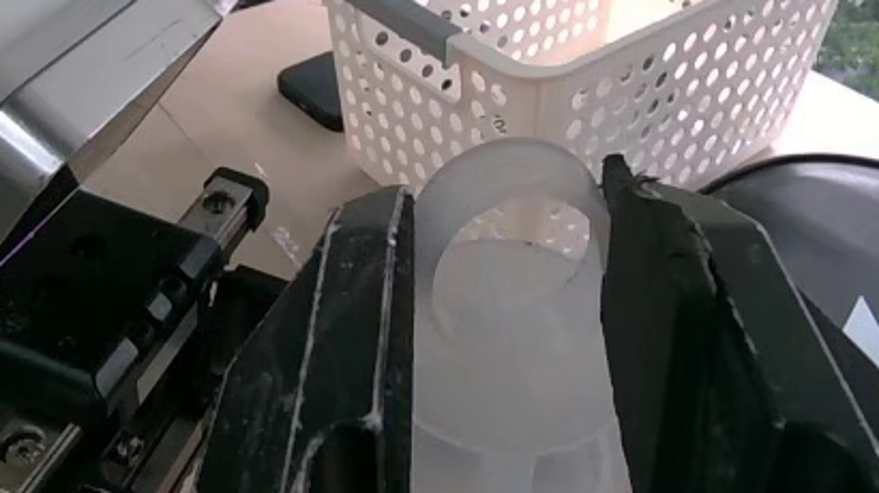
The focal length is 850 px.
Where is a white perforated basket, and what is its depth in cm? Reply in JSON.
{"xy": [547, 5], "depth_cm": 49.4}
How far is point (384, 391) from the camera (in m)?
0.06
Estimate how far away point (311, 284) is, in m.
0.07
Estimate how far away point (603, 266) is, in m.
0.10
